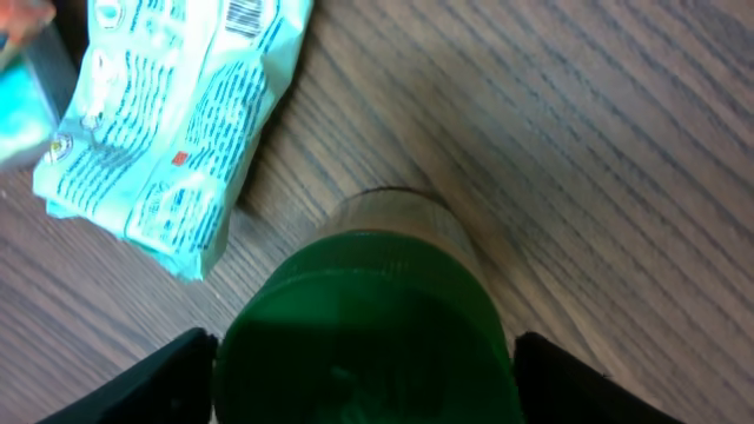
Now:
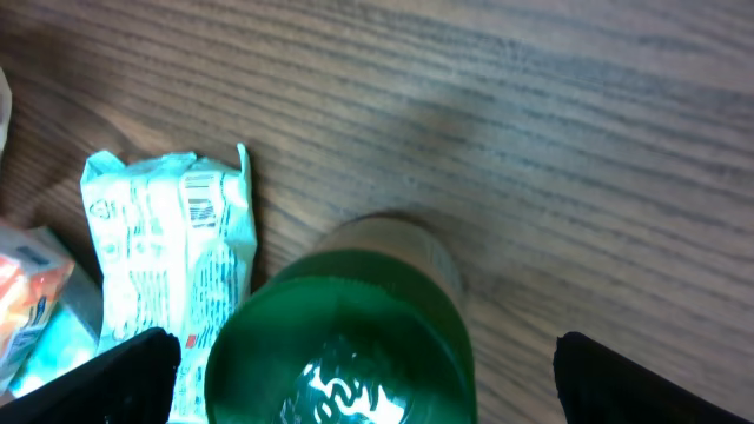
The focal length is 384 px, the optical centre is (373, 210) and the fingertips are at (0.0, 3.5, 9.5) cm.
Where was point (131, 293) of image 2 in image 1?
[120, 79]
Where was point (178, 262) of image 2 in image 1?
[193, 62]
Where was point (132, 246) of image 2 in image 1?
[140, 21]
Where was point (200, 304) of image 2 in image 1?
[206, 121]
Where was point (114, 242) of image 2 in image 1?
[119, 6]
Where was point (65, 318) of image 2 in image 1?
[23, 77]
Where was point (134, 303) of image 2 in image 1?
[120, 92]
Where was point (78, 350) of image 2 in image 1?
[30, 120]
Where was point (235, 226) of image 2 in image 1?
[279, 46]
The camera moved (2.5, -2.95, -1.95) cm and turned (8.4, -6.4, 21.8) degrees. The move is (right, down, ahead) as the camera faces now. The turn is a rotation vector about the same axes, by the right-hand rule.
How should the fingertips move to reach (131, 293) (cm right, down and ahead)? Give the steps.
In image 1: (120, 79)
Lens distortion: small
With the camera's turn undone = (120, 79) rotated by (-8.4, 6.4, -21.8) degrees = (164, 230)
Parallax in y = 230 - 293 = -63 px
Pixels from centre = 230 - 210 = 20 px
Depth = (focal length * move down - pixels from centre * move ahead) / parallax = (384 * (-2.95) - 20 * (-1.95)) / (-63) = (-1132.8 - (-39)) / (-63) = -1093.8 / (-63) = 17.4 cm
Right of the camera ≈ -11.2 cm
Down from the camera ≈ 3.8 cm
From the fingertips = (right, down, depth) - fingertips = (-11.2, 3.8, 17.4) - (0.0, 3.5, 9.5) = (-11.2, 0.3, 7.9) cm
Between the fingers? no
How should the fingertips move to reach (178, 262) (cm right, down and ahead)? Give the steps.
In image 1: (193, 62)
Lens distortion: small
With the camera's turn undone = (193, 62) rotated by (-8.4, 6.4, -21.8) degrees = (219, 190)
Parallax in y = 190 - 262 = -72 px
Pixels from centre = 190 - 210 = -20 px
Depth = (focal length * move down - pixels from centre * move ahead) / parallax = (384 * (-2.95) - (-20) * (-1.95)) / (-72) = (-1132.8 - 39) / (-72) = -1171.8 / (-72) = 16.3 cm
Right of the camera = (x - centre x) * depth / focal length = (178 - 373) * 16.3 / 384 = -8.3 cm
Down from the camera = (y - centre y) * depth / focal length = (262 - 210) * 16.3 / 384 = 2.2 cm
From the fingertips = (right, down, depth) - fingertips = (-8.3, 2.2, 16.3) - (0.0, 3.5, 9.5) = (-8.3, -1.3, 6.8) cm
Between the fingers? no
